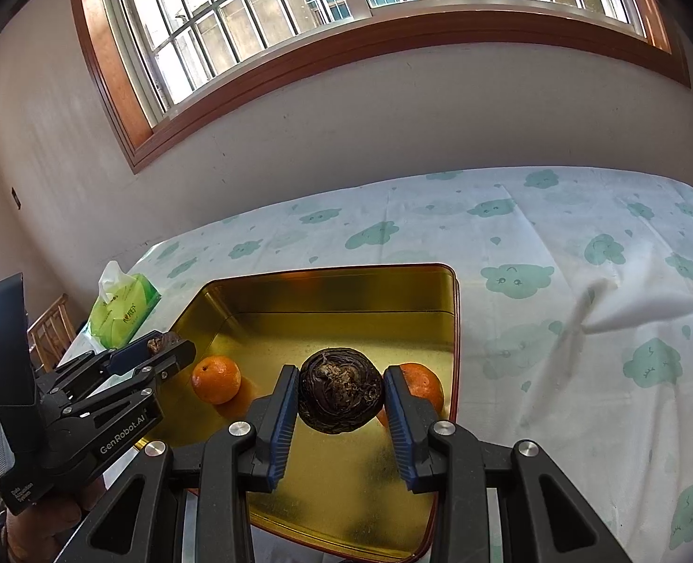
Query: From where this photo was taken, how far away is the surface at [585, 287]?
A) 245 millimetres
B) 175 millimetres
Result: B
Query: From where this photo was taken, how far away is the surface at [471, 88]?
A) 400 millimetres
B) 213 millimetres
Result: A
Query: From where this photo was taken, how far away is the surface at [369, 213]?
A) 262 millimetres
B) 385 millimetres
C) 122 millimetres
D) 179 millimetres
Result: B
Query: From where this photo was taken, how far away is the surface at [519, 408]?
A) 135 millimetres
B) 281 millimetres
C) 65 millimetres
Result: A
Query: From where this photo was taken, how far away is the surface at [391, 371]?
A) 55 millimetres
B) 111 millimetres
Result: B
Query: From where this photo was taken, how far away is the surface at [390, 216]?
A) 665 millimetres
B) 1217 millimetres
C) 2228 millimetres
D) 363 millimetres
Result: D
